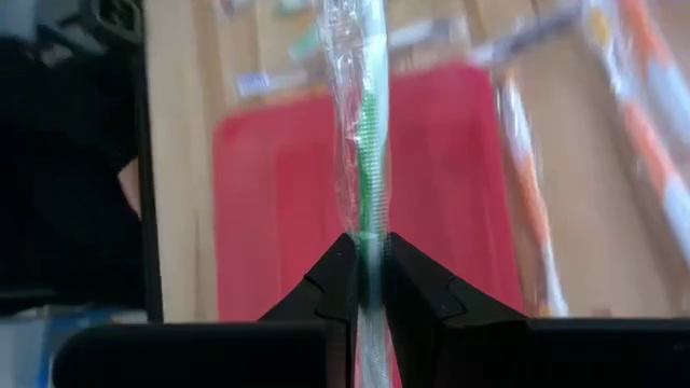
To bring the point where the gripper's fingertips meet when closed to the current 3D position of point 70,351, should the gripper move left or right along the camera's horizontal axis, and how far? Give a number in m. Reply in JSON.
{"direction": "left", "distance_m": 0.038}

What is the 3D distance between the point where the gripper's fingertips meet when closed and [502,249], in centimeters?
15.5

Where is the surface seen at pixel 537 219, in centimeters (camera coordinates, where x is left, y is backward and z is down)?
(-12.5, -22.4, 1.8)

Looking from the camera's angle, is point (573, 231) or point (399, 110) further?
point (399, 110)

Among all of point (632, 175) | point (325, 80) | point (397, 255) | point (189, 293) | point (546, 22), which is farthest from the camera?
point (189, 293)

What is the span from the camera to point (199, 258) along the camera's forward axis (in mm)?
323

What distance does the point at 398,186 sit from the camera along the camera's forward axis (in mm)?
260

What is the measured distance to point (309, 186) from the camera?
28.7 centimetres

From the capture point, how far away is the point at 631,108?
209 mm

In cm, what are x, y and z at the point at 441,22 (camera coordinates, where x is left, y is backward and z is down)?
(-7.4, -25.9, -12.5)

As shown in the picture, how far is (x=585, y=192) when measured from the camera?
21.7 centimetres

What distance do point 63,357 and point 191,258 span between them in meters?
0.314

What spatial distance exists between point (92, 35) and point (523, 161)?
0.422m

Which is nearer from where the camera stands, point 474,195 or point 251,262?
point 474,195

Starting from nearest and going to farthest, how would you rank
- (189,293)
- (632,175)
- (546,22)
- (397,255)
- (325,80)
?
(397,255) < (632,175) < (546,22) < (325,80) < (189,293)

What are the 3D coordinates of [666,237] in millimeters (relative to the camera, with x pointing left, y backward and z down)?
(-187, -200, 27)

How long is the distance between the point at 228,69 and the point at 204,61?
0.032 metres

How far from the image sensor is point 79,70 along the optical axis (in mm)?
388

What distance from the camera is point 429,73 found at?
0.848 feet

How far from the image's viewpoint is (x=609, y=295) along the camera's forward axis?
8.16 inches

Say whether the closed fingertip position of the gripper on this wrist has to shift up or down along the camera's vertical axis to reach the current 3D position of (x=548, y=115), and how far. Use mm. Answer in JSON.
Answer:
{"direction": "up", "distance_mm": 67}

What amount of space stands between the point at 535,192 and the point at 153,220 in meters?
0.337

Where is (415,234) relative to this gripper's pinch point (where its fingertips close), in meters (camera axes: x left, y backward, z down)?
(-0.042, -0.143, 0.013)

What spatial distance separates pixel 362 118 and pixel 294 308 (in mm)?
72

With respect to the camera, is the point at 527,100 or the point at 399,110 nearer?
the point at 527,100

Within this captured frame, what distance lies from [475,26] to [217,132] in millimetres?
235

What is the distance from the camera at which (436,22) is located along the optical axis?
0.261 metres
